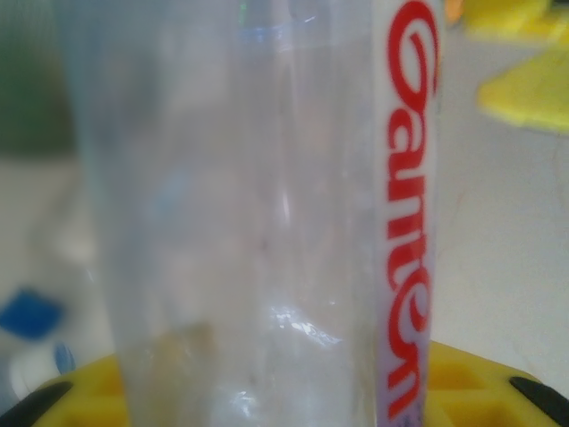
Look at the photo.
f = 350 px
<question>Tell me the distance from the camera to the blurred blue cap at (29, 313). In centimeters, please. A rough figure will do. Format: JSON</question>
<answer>{"estimate_cm": 20}</answer>
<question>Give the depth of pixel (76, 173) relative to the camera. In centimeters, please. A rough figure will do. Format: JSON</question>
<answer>{"estimate_cm": 28}</answer>
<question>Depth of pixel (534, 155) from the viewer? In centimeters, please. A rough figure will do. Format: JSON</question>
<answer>{"estimate_cm": 34}</answer>
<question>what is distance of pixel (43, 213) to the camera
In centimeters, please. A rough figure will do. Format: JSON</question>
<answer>{"estimate_cm": 26}</answer>
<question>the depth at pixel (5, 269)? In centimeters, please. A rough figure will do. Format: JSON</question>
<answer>{"estimate_cm": 25}</answer>
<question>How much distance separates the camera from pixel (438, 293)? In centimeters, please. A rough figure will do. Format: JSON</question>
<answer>{"estimate_cm": 28}</answer>
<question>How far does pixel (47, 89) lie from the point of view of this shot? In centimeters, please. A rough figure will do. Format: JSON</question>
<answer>{"estimate_cm": 20}</answer>
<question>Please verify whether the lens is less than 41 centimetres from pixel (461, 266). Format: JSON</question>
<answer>{"estimate": true}</answer>
